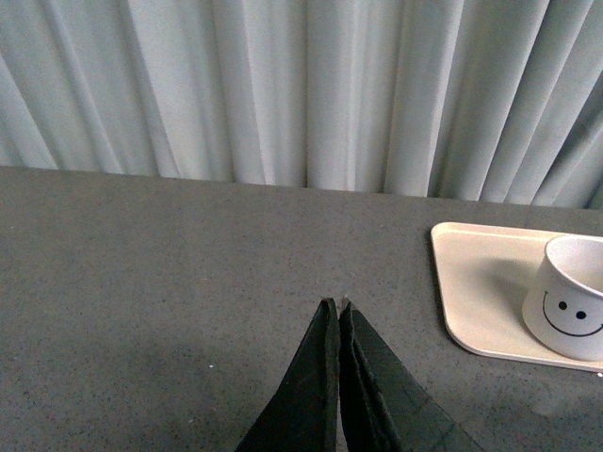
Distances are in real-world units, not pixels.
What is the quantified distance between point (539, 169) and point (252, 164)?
1.452ft

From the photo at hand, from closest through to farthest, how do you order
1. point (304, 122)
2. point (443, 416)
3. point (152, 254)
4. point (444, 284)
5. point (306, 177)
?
point (443, 416) → point (444, 284) → point (152, 254) → point (304, 122) → point (306, 177)

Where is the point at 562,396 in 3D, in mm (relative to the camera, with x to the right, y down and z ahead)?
(222, 140, 316)

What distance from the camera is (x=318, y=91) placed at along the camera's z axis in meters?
0.542

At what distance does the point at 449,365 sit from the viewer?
1.125 ft

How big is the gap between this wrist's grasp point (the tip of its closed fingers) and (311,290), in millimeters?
330

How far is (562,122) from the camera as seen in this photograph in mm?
505

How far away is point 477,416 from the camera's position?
303 mm

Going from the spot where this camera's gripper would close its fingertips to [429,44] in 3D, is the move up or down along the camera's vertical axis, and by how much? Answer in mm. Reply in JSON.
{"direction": "up", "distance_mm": 261}

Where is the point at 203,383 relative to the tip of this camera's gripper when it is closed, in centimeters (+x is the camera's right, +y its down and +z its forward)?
(-9.5, 11.1, 22.5)

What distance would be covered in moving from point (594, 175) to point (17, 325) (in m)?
0.785

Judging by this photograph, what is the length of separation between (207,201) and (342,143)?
23.6 cm

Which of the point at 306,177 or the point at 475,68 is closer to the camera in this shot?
the point at 475,68

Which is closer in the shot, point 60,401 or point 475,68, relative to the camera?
point 60,401

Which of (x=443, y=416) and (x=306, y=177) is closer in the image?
(x=443, y=416)

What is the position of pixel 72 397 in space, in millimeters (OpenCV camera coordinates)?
(-193, 140, 314)

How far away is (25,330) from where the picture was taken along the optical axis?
377 millimetres

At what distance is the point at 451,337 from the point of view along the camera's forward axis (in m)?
0.367

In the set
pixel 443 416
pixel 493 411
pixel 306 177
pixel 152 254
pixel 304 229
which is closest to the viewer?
pixel 443 416

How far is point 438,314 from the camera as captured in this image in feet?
1.304

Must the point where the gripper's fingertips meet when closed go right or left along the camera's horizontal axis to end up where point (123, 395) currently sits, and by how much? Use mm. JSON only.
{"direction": "left", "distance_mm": 159}

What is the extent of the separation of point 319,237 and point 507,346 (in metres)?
0.259

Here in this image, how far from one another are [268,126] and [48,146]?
0.418 m

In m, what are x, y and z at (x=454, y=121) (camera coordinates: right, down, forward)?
(0.235, -0.168, 0.572)

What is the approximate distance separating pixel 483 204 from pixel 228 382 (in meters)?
0.484

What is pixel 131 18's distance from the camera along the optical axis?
19.41 inches

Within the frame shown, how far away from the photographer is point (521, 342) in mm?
362
